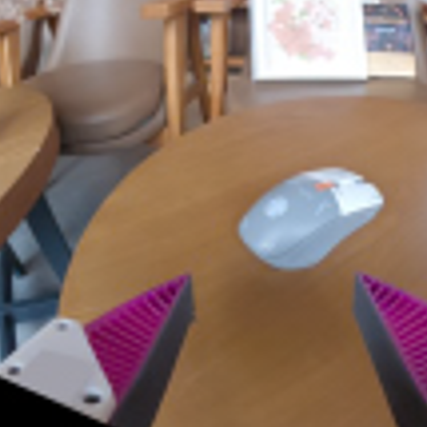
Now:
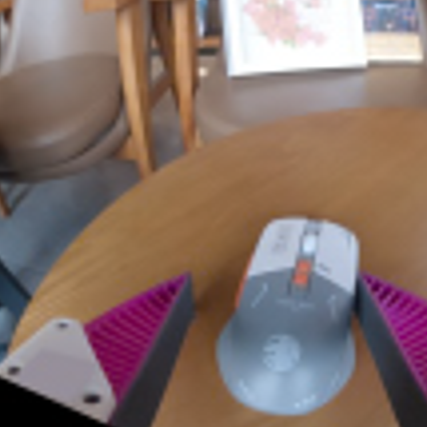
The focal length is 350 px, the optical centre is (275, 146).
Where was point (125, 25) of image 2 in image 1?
[171, 33]
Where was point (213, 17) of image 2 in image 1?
[238, 38]
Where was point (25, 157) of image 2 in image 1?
[78, 132]
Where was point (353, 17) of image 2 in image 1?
[357, 38]
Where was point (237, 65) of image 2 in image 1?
[261, 71]
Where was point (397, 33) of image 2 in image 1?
[395, 53]
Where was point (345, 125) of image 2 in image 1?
[339, 105]
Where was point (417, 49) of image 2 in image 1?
[411, 67]
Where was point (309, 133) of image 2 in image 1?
[313, 108]
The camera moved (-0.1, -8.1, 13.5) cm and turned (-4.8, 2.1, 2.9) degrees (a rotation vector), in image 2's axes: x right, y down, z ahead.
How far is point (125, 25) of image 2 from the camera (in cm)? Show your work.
In image 1: (171, 33)
Lens distortion: too large to triangulate
Depth by eye ~ 56.1 cm
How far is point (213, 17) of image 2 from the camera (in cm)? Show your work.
In image 1: (238, 38)
Lens distortion: too large to triangulate
Depth by eye ~ 171.8 cm
